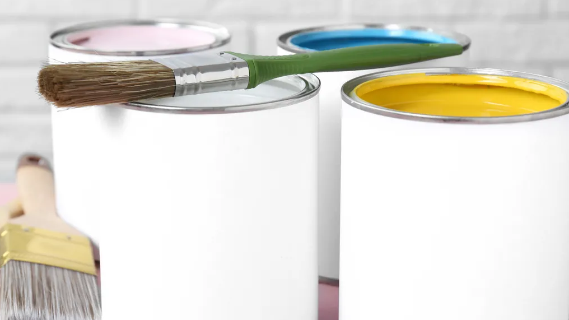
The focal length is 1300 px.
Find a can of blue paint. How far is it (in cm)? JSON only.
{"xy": [334, 109], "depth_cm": 70.1}
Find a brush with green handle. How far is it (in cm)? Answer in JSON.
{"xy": [213, 72], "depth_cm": 61.4}
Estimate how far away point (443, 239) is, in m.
0.589
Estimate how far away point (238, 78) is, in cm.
62.0
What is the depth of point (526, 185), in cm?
58.2
